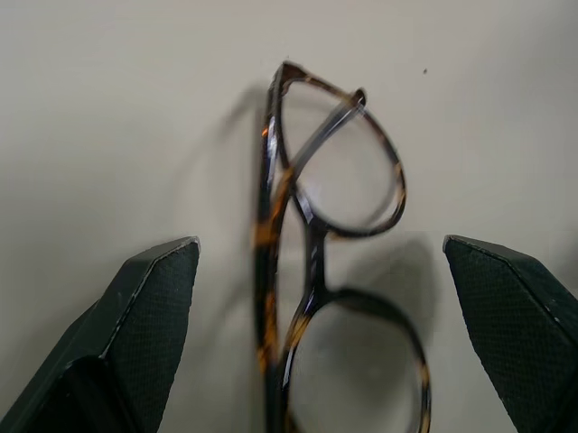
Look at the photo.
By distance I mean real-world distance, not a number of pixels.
Prompt: What is the Euclidean distance between point column 162, row 152 and point column 388, row 146?
Response: around 7.4 centimetres

Prompt: In this picture, how far from the camera is point column 431, row 380?
Response: around 10.1 centimetres

Prompt: Point column 394, row 169 vs point column 480, row 255: is the first one nearer the camera? (Y/N)
Response: N

Prompt: how far point column 431, row 380 from point column 480, row 255
Response: around 4.1 centimetres

Prompt: Point column 306, row 383 or point column 388, row 146: which one is nearer the camera?
Response: point column 306, row 383

Prompt: Which is at less depth: point column 470, row 258 or point column 162, row 152?
Response: point column 470, row 258

Prompt: how far away is point column 470, row 258 from point column 394, row 169
Response: around 4.1 centimetres

